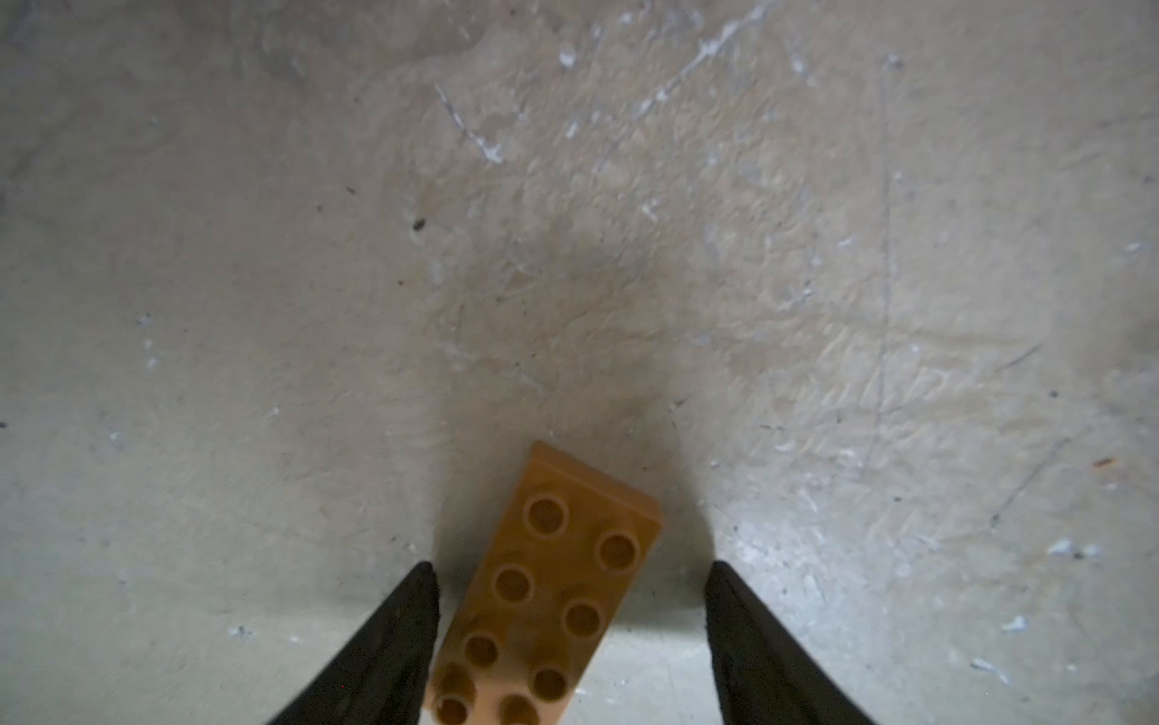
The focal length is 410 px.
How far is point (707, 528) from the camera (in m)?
0.095
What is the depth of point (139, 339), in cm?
9.2
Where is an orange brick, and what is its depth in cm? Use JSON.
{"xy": [577, 532], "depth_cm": 8.4}
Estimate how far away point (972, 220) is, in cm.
8.4
